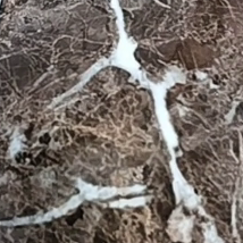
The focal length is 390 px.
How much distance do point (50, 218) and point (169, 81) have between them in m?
0.080

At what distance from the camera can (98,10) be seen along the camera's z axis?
20.0 cm

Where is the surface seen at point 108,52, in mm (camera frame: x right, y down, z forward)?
(-6, -33, 188)

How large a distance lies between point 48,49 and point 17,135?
49 millimetres

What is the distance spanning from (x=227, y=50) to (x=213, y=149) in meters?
0.048

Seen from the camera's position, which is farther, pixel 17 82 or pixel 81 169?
pixel 17 82

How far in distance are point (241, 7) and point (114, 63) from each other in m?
0.069

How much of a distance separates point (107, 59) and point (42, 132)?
4.7cm

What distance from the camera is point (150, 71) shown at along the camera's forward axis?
0.179 meters

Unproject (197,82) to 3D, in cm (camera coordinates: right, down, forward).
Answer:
(3.4, -1.7, 17.1)

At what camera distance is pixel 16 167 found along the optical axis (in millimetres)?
174

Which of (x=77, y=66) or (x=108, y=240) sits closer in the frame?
(x=108, y=240)

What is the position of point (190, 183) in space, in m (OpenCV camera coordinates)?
(0.028, 0.024, 0.154)

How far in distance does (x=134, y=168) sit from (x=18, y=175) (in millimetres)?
54

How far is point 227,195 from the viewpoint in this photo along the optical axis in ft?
0.490

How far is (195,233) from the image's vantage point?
146 millimetres

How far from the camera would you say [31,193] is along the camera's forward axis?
0.168 m

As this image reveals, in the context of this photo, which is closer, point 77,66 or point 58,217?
point 58,217

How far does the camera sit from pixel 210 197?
0.150 metres

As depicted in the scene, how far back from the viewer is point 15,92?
0.628 feet

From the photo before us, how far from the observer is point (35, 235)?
0.523ft
